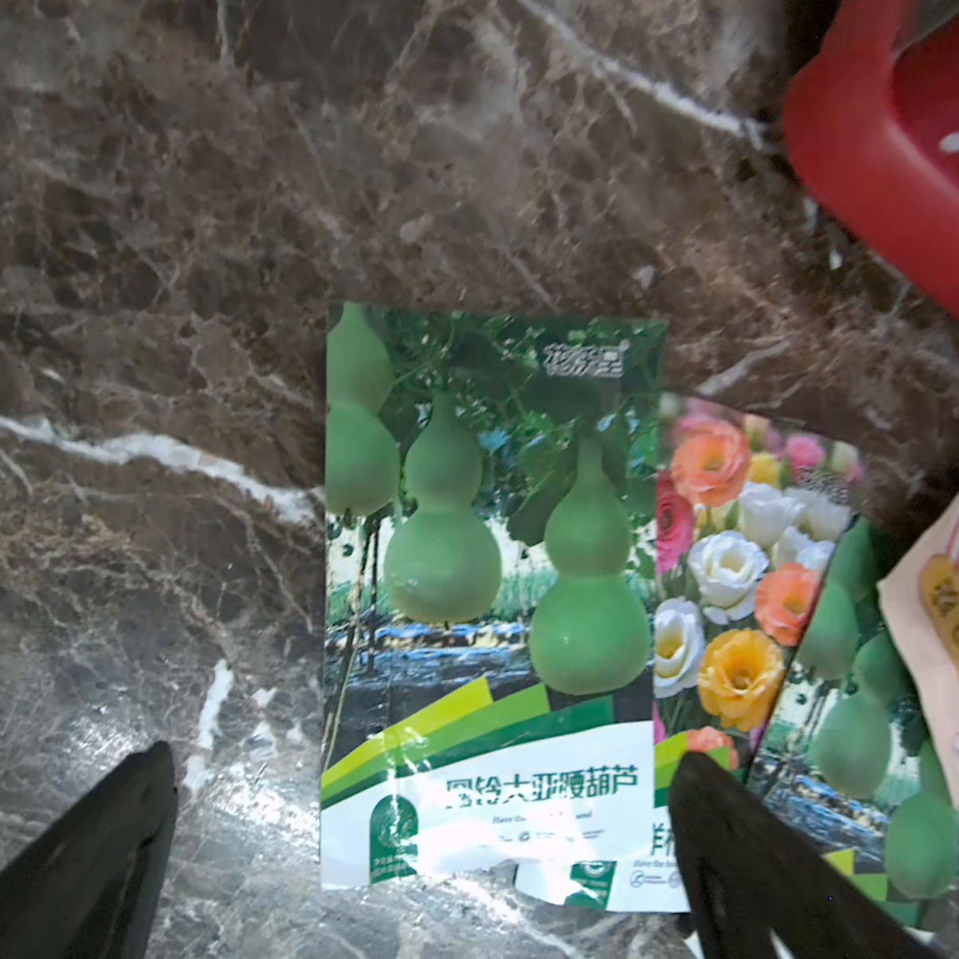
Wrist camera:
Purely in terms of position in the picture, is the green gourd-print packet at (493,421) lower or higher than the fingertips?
Higher.
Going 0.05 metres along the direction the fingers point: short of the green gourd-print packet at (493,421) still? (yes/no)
Yes.
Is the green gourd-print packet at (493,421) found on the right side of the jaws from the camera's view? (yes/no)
Yes.
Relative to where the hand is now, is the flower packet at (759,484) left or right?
Right.
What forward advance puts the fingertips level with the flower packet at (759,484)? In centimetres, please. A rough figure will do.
Roughly 12 centimetres.
